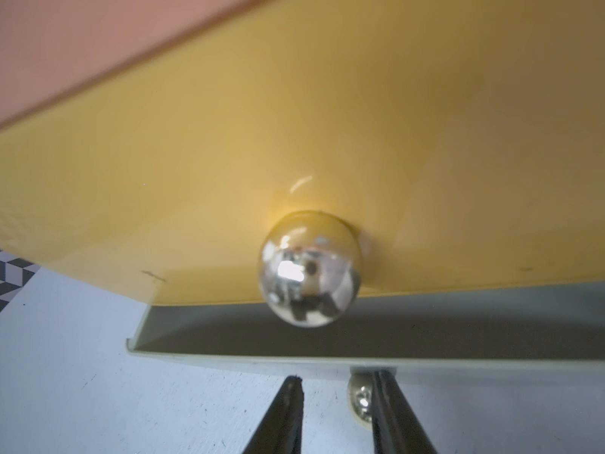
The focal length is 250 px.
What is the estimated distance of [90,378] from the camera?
0.788 feet

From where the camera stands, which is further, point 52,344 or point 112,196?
point 52,344

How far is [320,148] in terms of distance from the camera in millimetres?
42

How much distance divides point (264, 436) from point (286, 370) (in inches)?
3.16

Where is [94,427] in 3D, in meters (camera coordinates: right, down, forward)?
(-0.170, 0.153, 0.213)

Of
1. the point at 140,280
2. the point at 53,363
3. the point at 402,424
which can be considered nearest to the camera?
the point at 402,424

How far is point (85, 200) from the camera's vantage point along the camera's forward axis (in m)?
0.059

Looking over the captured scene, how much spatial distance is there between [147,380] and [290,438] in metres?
0.198

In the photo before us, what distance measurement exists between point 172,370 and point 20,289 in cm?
36.8

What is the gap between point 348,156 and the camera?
0.043m

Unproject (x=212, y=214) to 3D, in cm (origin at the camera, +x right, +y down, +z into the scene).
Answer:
(-1.9, -0.2, 5.6)

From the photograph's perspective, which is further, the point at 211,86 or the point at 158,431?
the point at 158,431

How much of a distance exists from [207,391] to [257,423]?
0.049 meters

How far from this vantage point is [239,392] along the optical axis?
0.180 metres

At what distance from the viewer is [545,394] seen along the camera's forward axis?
0.122 metres

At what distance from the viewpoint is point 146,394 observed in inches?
8.22

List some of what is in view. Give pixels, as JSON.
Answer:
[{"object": "grey-green bottom drawer", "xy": [332, 355]}]

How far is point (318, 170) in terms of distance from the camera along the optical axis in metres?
0.045
